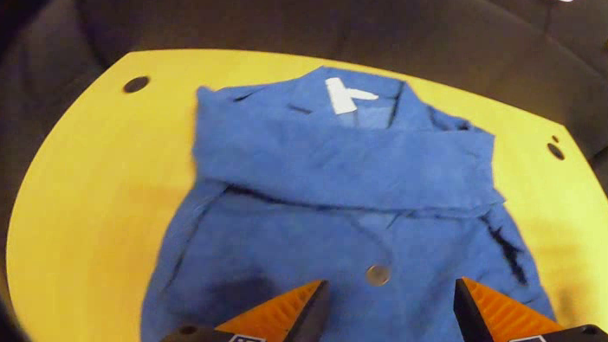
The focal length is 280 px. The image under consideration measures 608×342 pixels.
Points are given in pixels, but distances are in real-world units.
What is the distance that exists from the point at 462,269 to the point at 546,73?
1.601 ft

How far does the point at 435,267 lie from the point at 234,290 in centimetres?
20.2

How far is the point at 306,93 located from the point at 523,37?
40.3 centimetres

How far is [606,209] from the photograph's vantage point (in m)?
0.315

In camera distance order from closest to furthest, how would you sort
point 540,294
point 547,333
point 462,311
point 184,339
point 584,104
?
point 547,333, point 184,339, point 462,311, point 540,294, point 584,104

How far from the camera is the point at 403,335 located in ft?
0.646

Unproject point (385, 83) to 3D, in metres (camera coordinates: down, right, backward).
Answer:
(-0.176, 0.133, -0.447)

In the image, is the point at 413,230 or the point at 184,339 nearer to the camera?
the point at 184,339

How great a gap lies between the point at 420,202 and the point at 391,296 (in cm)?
13.1

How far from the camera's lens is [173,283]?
0.743 feet

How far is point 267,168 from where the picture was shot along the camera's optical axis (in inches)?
12.25

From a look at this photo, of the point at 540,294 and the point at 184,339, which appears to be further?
the point at 540,294

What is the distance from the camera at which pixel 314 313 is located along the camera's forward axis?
0.373 feet

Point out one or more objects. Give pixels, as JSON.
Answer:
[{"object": "yellow table", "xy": [89, 217]}]

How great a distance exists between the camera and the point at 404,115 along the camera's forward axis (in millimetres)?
405

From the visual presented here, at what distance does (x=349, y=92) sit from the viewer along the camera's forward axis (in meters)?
0.434

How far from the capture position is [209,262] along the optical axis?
0.806 ft

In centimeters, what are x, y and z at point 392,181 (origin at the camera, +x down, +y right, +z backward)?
(1.4, 10.6, -31.9)
